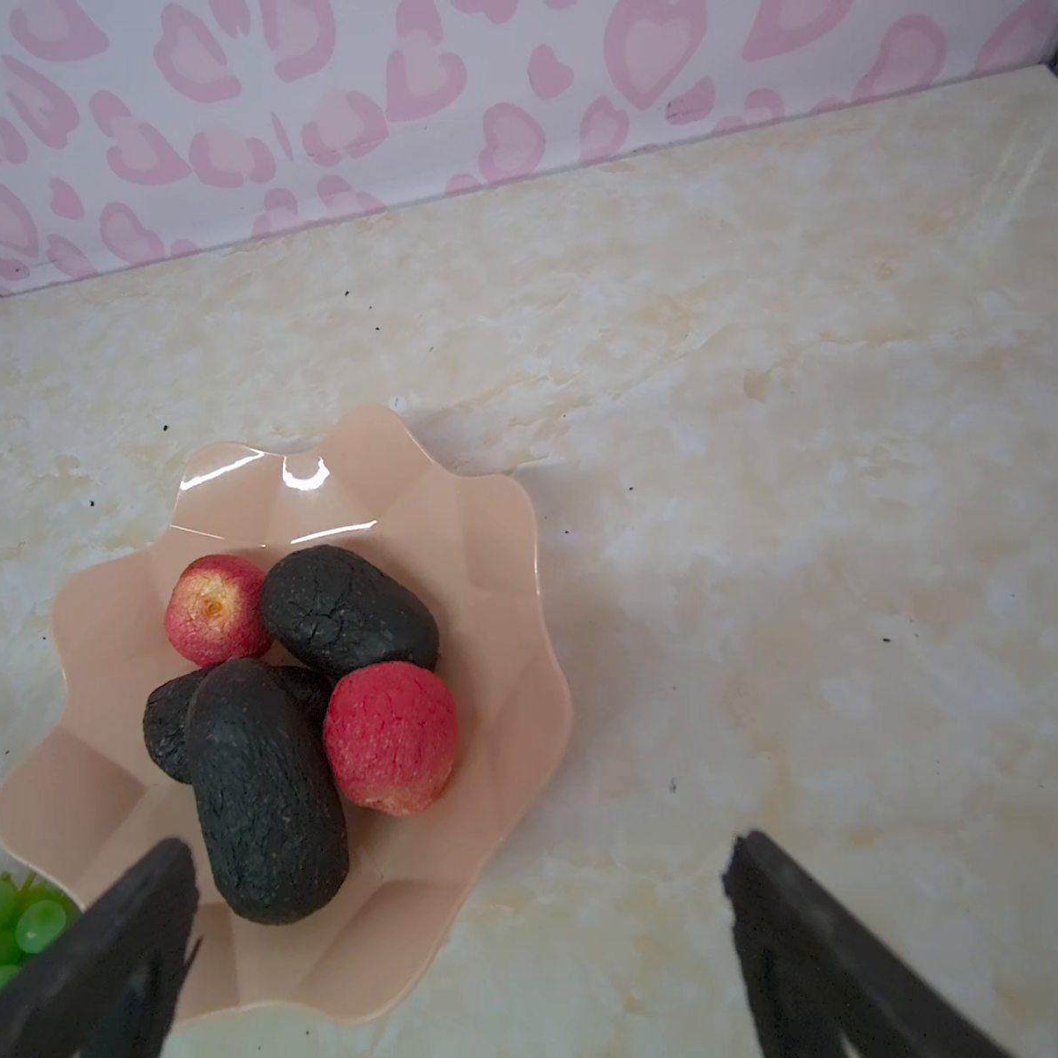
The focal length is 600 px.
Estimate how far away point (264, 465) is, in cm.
32.7
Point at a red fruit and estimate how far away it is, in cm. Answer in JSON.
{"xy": [393, 733], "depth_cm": 22.3}
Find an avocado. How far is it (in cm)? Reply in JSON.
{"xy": [346, 619], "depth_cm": 26.7}
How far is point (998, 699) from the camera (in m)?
0.242
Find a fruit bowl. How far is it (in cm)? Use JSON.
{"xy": [82, 809], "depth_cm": 25.7}
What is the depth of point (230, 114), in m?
0.500
